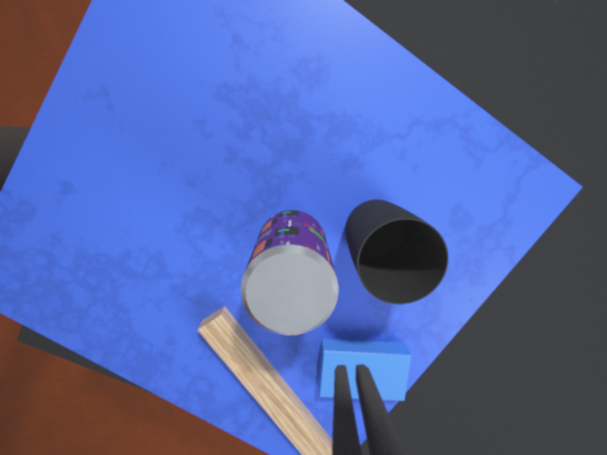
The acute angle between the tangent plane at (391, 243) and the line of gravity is 90 degrees.
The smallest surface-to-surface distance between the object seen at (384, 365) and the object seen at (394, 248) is 9.2 centimeters.
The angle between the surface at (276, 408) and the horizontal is 0 degrees.
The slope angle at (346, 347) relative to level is 89 degrees.
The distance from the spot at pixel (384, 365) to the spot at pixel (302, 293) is 18.0 centimeters.
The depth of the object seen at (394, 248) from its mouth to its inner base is 9.3 centimeters.
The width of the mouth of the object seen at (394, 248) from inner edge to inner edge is 6.5 centimeters.
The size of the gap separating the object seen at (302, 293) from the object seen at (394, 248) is 1.6 centimeters.
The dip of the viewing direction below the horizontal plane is 76 degrees.
